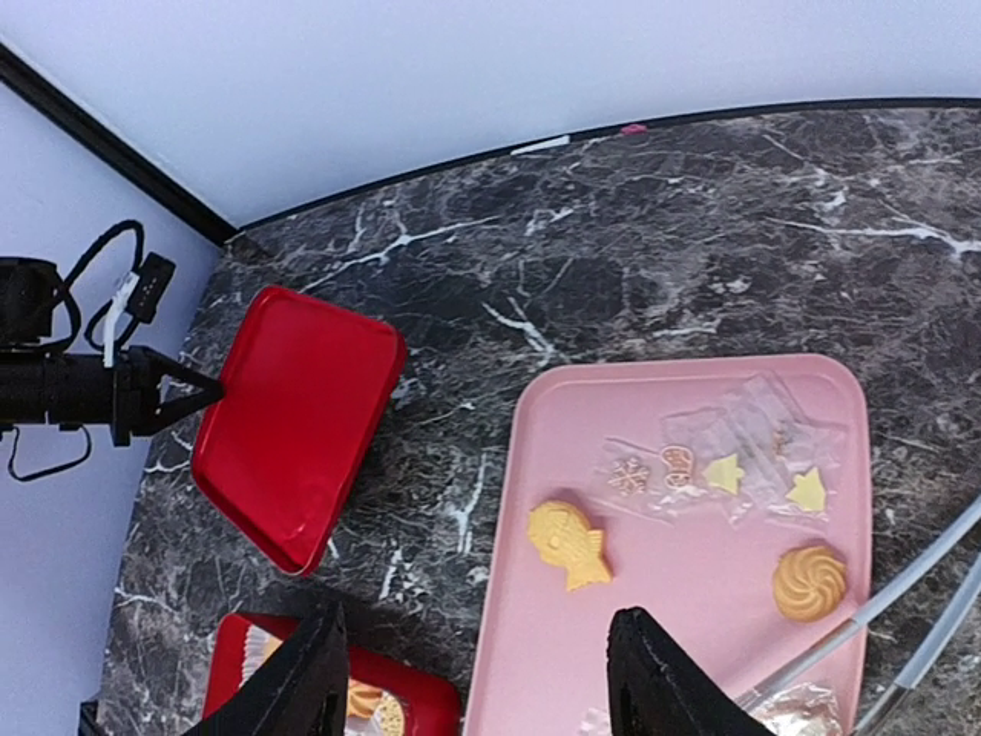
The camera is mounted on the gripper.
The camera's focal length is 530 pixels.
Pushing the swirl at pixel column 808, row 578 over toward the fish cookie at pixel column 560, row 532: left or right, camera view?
left
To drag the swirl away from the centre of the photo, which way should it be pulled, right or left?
right
